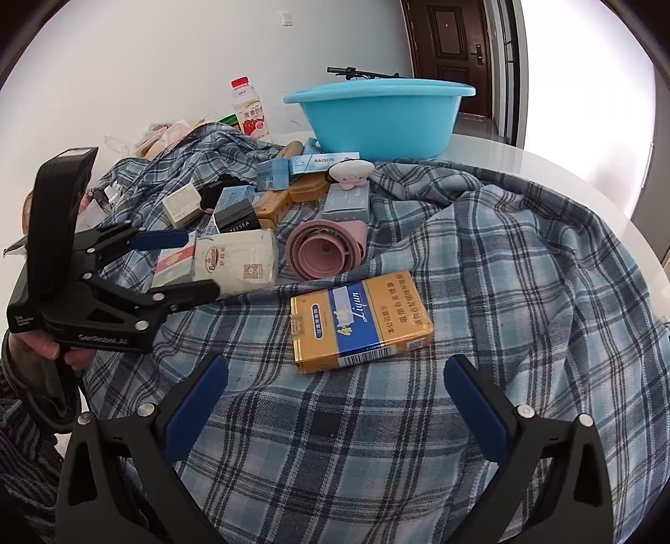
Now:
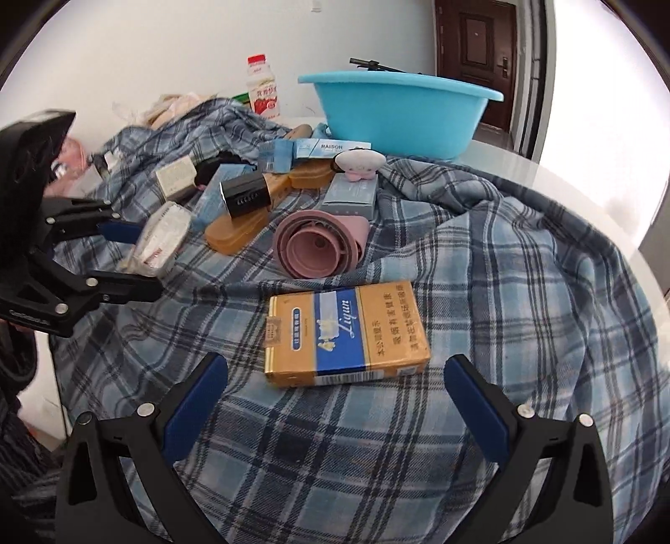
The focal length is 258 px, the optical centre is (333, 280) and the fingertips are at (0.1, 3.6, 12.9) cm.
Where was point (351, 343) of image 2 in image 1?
[365, 326]
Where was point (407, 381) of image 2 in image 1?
[417, 354]
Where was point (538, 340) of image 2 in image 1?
[529, 307]
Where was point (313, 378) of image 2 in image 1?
[337, 359]
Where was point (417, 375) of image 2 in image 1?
[425, 349]
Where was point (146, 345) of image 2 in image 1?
[178, 360]
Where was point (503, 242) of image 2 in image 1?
[487, 226]
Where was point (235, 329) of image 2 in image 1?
[260, 332]
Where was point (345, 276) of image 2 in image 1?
[351, 273]
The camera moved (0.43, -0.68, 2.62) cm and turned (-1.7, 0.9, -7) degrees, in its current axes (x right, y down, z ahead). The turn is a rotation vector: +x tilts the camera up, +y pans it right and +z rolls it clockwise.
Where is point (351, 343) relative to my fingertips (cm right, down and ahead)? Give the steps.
In image 1: (365, 326)
Lens distortion: small
With the camera's turn undone = (365, 326) rotated by (1.7, -0.9, 7) degrees = (355, 321)
Shift in y = 321 - 343 = -22 px
Pixels from centre = 321 - 280 = 41 px
Depth = (focal length * move down - pixels from centre * move ahead) / shift = (258 * (-0.68) - 41 * 2.62) / (-22) = (-175.44 - 107.42) / (-22) = -282.86 / (-22) = 12.9 cm
Right of the camera = (x - centre x) * depth / focal length = (351 - 333) * 12.9 / 258 = 0.9 cm
Down from the camera = (y - centre y) * depth / focal length = (343 - 280) * 12.9 / 258 = 3.2 cm
Offset = (right, down, depth) - fingertips = (0.9, 3.2, 12.9) - (0.1, 3.6, 12.9) = (0.8, -0.4, 0.0) cm
If I closed now, would that point be between the fingertips? yes
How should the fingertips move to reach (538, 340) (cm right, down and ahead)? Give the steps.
In image 1: (529, 307)
Lens distortion: too large to triangulate
Depth by eye ~ 12.5 cm
Right of the camera ~ 13.4 cm
Down from the camera ~ 3.9 cm
Offset = (right, down, depth) - fingertips = (13.4, 3.9, 12.5) - (0.1, 3.6, 12.9) = (13.3, 0.3, -0.4) cm
If I closed now, would that point be between the fingertips? no
